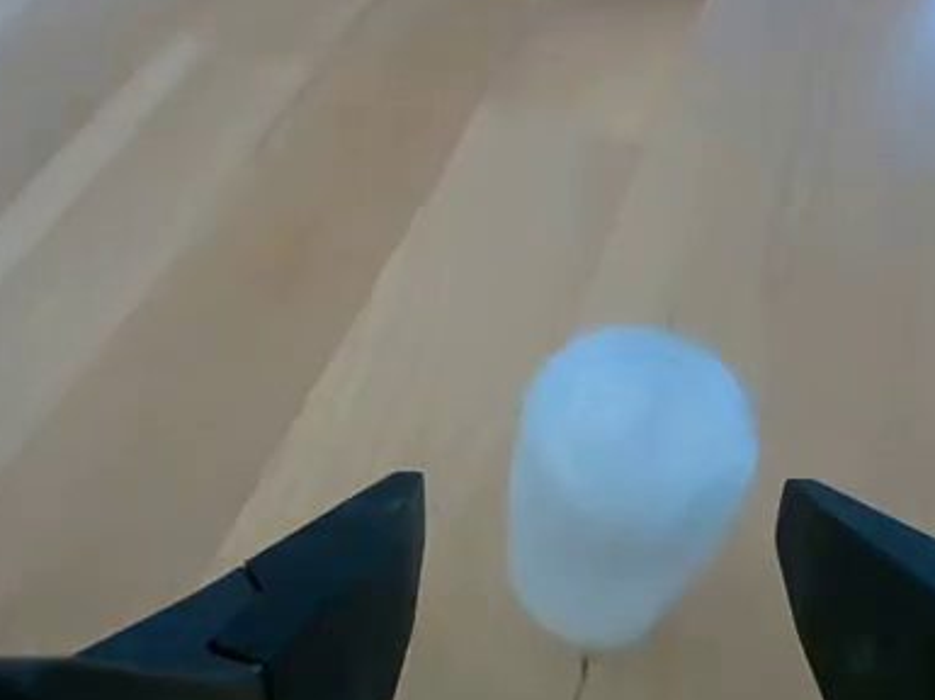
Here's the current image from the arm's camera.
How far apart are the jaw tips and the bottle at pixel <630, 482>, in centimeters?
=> 0.7 cm
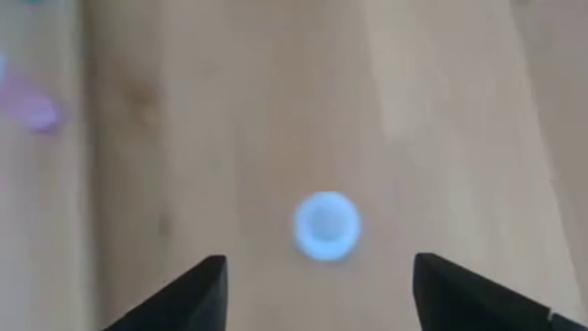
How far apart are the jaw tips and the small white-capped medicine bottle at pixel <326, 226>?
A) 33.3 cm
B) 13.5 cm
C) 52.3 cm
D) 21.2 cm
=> B
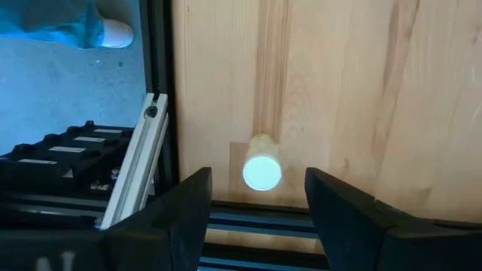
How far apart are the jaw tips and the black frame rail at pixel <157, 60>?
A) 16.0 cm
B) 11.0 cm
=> A
